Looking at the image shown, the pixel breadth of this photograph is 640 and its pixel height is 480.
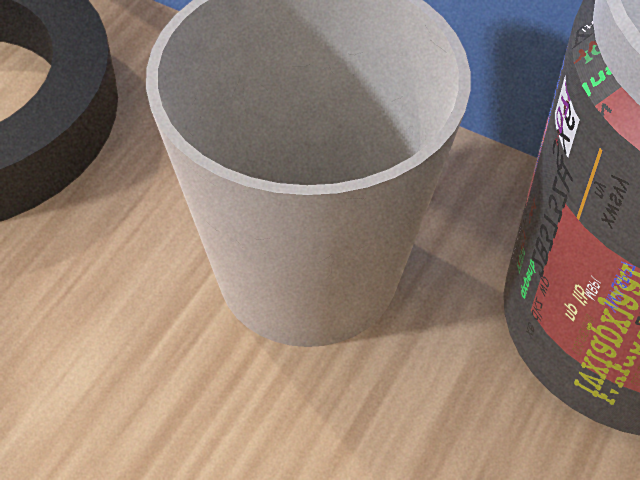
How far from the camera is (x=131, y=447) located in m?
0.301

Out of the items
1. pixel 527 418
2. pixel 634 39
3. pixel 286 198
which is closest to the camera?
pixel 634 39

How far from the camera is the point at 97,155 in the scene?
1.211 feet

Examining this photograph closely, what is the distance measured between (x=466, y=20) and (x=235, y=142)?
88 millimetres

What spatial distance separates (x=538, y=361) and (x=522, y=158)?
3.67 inches

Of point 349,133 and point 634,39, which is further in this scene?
point 349,133

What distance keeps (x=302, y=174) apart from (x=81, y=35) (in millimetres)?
99

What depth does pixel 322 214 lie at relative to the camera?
9.92 inches

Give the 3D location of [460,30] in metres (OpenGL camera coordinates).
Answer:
(0.047, 0.070, -0.347)

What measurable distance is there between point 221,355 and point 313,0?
0.111 metres

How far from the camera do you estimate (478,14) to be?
0.338 m

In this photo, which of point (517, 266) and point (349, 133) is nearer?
point (517, 266)

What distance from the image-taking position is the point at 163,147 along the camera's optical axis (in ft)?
1.221

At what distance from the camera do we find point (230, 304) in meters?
0.324

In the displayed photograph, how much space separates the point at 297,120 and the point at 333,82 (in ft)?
0.062

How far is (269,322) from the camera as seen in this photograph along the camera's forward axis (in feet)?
1.023

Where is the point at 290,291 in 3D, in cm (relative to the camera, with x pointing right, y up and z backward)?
(-0.8, -1.4, -28.9)

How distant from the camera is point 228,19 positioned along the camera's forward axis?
0.294 meters

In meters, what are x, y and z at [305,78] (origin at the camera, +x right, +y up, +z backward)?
(-0.004, 0.049, -0.317)

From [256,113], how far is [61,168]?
0.077 m

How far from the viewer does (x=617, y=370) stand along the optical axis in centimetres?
27.8

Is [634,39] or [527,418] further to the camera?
[527,418]

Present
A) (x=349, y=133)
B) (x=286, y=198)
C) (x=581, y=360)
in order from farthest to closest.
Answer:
(x=349, y=133) > (x=581, y=360) > (x=286, y=198)
